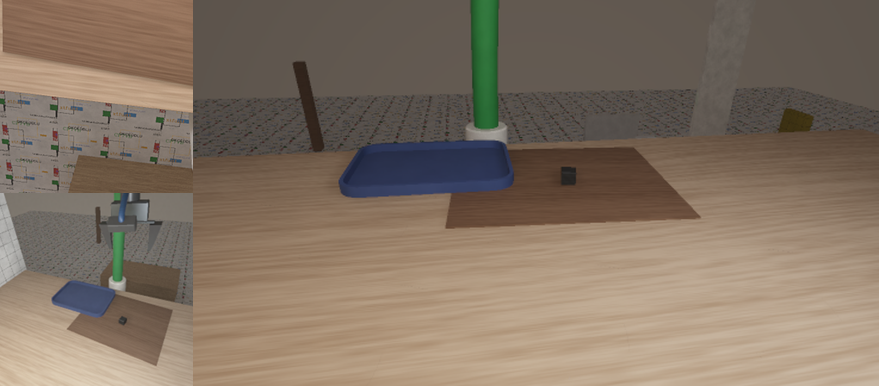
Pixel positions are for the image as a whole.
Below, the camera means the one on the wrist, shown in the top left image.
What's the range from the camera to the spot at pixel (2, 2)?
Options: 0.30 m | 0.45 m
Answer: 0.45 m
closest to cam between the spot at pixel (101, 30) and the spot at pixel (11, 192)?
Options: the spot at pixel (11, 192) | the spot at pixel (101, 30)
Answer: the spot at pixel (101, 30)
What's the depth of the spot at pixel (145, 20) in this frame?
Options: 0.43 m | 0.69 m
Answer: 0.43 m
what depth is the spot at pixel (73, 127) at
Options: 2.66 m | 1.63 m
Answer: 1.63 m
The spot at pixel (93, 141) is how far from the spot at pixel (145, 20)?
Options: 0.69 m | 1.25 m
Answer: 1.25 m
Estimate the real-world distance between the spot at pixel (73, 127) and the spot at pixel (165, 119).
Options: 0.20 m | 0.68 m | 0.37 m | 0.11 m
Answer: 0.37 m
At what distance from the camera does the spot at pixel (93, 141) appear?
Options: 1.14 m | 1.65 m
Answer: 1.65 m
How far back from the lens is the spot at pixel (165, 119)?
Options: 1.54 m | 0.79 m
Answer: 1.54 m
